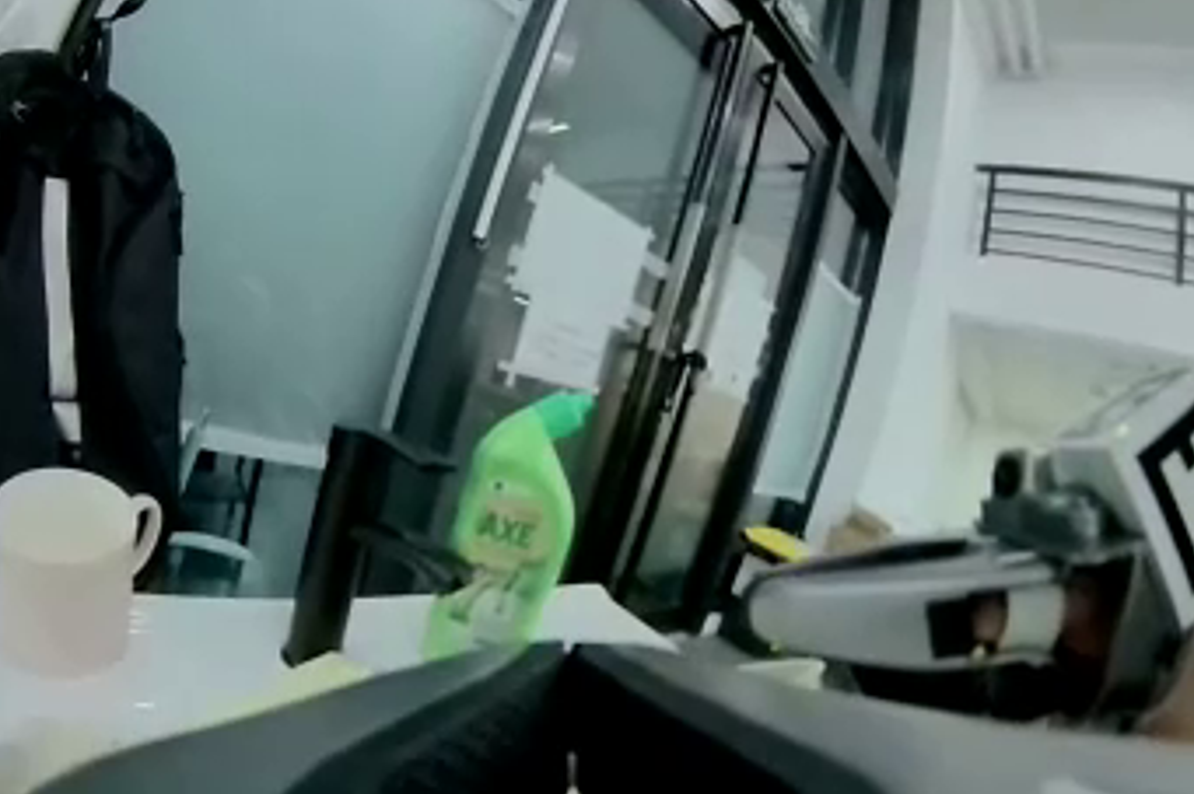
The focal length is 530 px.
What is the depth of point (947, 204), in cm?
300.7
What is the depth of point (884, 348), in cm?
287.1
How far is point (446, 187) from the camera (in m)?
1.229
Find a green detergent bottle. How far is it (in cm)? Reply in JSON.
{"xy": [516, 515], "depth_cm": 37.5}
